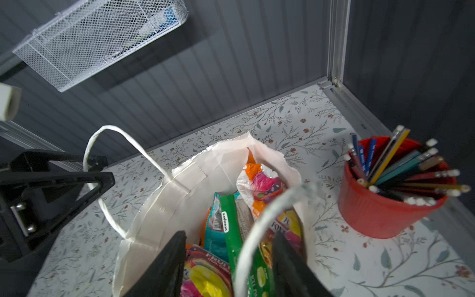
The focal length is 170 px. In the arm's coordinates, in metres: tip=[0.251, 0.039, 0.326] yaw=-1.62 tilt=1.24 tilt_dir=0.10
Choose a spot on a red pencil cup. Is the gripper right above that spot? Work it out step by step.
Red pencil cup: pixel (378, 215)
Spot straight below the gripper: (291, 285)
Error right in the image: about 0.153 m
Error up in the image: about 0.065 m
Image right, in the arm's axes = (cos(yaw), sin(yaw)) = (cos(-1.62), sin(-1.62)) = (-0.049, -0.999)
Image up, in the arm's axes = (-sin(yaw), cos(yaw)) = (0.999, -0.049)
Move = error right * image right + error up * image up = 0.153 * (-0.049, -0.999) + 0.065 * (0.999, -0.049) = (0.057, -0.156) m
Target = tip + move = (0.251, 0.039) + (0.057, -0.156) = (0.308, -0.117) m
Distance to move = sqrt(0.057^2 + (-0.156)^2) = 0.166 m
Lined up (within 0.02 m)? 0.166 >= 0.02, so no
